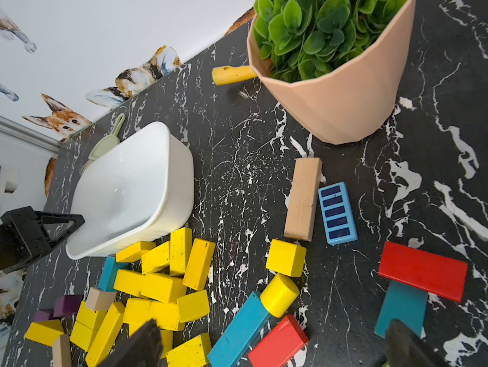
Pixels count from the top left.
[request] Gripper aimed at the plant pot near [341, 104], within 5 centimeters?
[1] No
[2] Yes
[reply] [1] No
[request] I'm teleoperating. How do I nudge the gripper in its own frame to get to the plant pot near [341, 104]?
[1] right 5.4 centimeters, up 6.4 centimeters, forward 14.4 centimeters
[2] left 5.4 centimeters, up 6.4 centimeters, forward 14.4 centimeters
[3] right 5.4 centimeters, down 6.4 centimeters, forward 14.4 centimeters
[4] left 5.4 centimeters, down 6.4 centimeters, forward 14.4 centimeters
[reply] [1] right 5.4 centimeters, up 6.4 centimeters, forward 14.4 centimeters
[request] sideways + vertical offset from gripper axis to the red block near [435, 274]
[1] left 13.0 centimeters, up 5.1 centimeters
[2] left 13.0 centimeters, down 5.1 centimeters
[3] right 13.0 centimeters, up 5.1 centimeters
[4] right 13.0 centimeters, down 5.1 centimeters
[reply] [4] right 13.0 centimeters, down 5.1 centimeters
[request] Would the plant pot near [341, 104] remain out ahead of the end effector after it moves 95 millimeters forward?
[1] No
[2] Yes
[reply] [2] Yes
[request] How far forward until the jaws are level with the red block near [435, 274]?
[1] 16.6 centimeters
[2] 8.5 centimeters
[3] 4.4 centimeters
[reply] [2] 8.5 centimeters
